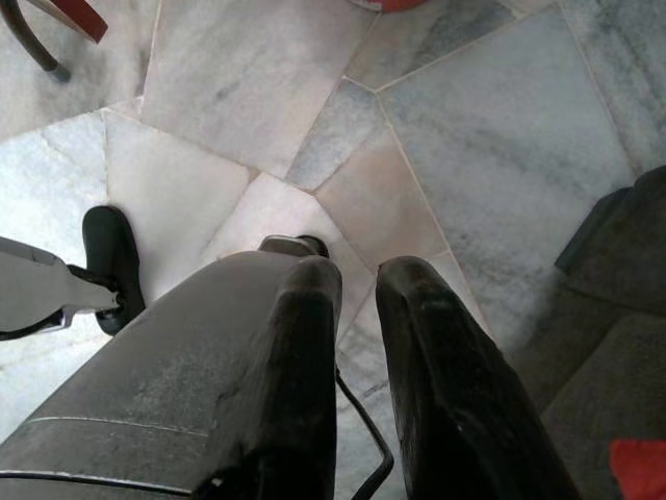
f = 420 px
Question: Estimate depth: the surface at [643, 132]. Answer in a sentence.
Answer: The camera's distance to the surface at [643, 132] comes out to 0.615m.

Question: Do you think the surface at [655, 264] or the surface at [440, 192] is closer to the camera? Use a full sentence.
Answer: Between the surface at [655, 264] and the surface at [440, 192], the one closer to the camera is the surface at [655, 264].

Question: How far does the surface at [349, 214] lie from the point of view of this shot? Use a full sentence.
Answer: Relative to the camera, the surface at [349, 214] sits at a depth of 0.628m.

